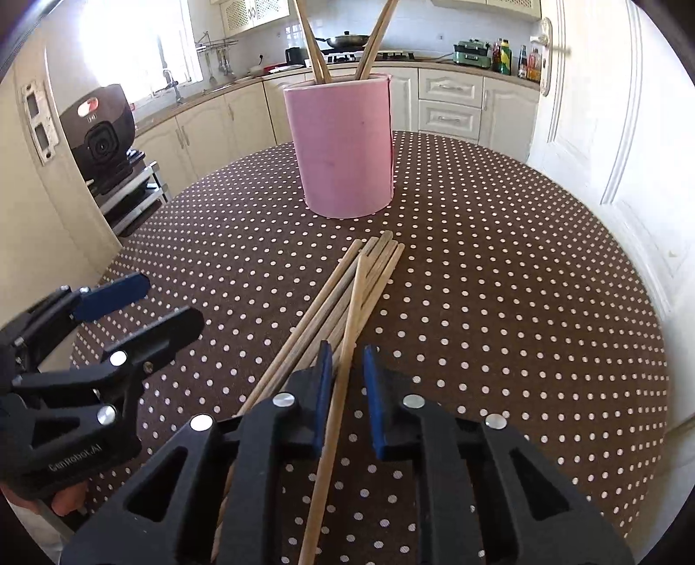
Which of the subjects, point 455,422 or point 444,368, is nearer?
point 455,422

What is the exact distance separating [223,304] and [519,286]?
199 mm

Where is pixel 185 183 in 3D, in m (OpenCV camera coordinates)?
(-1.005, -0.634, 1.365)

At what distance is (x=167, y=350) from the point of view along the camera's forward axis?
89 mm

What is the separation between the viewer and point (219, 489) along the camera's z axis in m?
0.05

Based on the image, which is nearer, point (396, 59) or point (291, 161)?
point (291, 161)

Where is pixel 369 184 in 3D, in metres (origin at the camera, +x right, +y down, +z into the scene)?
(0.017, -0.077, 0.196)

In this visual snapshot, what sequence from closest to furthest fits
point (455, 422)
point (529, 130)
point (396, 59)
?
point (455, 422), point (529, 130), point (396, 59)

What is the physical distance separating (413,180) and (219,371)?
0.786 ft

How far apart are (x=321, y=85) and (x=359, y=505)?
227mm

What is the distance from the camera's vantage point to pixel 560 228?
189 mm

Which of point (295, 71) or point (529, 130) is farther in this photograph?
point (295, 71)

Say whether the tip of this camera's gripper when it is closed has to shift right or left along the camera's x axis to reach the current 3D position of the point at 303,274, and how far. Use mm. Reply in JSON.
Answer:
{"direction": "left", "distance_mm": 30}

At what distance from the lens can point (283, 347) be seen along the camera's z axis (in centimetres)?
13.8

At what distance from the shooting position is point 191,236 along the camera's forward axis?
0.23 meters

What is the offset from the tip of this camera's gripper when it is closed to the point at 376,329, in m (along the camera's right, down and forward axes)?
(0.015, -0.012, 0.017)

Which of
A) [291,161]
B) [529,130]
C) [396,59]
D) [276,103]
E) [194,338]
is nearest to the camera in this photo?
[194,338]

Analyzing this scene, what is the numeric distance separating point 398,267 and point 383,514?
14.3 cm

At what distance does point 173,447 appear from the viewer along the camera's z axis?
50 millimetres

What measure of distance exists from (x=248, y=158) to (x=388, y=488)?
414mm

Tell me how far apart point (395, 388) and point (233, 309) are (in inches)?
4.76

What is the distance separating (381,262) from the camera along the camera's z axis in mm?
169

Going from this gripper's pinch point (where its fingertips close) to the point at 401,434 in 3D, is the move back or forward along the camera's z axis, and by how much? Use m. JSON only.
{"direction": "back", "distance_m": 0.063}

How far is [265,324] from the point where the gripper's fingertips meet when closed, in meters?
0.06

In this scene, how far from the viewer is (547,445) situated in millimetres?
88

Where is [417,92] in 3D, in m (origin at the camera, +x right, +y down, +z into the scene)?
(0.431, -1.192, 1.315)

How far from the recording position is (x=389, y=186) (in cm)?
21.3
